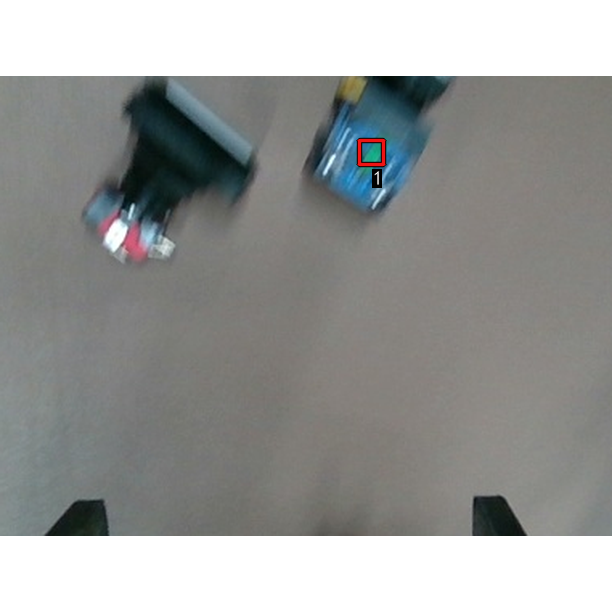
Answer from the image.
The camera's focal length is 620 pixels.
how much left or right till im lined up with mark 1 Right by 2.6 cm
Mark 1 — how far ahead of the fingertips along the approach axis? 7.8 cm
